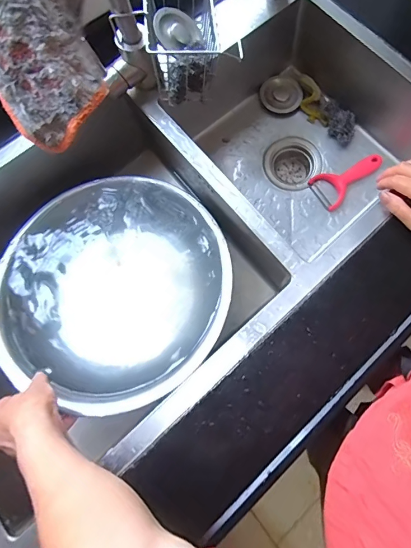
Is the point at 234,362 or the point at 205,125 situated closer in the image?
the point at 234,362

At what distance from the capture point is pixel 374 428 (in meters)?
0.293

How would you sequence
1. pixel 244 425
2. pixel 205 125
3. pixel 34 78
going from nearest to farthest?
1. pixel 34 78
2. pixel 244 425
3. pixel 205 125

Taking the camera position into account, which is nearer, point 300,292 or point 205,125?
point 300,292

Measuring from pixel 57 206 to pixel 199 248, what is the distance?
24.0cm

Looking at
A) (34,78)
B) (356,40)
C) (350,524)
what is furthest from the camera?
(356,40)

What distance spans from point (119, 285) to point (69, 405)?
0.160 meters

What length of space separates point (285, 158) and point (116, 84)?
365mm

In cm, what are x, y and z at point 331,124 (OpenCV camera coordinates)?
(23.5, -27.7, 67.0)

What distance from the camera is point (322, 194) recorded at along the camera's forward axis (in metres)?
0.674

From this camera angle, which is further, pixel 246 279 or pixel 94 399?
pixel 246 279

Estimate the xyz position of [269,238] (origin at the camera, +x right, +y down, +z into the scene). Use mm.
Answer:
(84, -48, 499)

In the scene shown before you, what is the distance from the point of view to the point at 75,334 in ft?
1.971

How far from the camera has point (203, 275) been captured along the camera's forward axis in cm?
59.4

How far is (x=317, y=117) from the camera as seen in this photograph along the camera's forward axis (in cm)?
68.7

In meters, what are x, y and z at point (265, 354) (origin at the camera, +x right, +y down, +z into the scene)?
(0.072, 0.087, 0.484)

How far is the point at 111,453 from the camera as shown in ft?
1.613

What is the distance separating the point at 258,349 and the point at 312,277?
0.350 feet

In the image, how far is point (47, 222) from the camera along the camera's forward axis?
2.110ft

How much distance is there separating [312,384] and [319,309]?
0.082m

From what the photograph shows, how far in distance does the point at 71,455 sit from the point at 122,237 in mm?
302

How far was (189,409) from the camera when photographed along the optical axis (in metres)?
0.480

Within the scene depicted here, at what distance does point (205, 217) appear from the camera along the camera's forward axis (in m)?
0.622
